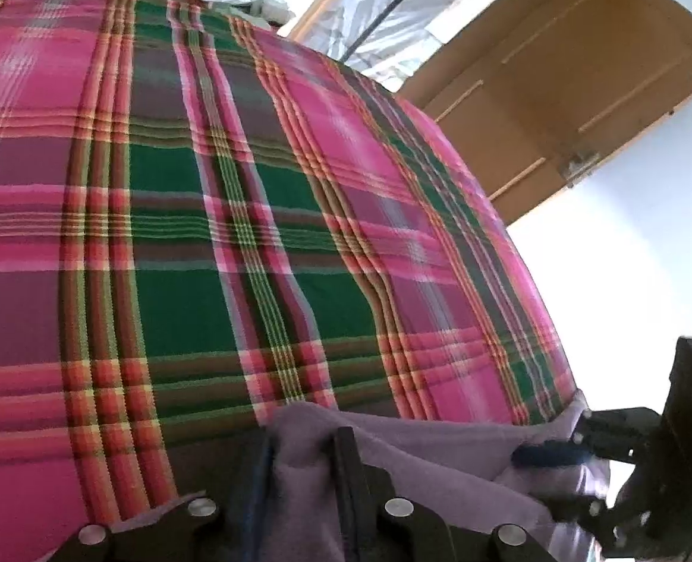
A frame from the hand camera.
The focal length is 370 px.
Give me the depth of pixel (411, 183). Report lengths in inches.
13.7 inches
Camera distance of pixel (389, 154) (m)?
0.353 metres
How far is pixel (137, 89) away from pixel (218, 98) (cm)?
6.0 centimetres
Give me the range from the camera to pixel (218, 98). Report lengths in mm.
228 millimetres
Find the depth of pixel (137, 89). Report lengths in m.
0.183 metres
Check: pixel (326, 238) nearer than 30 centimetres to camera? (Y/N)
Y
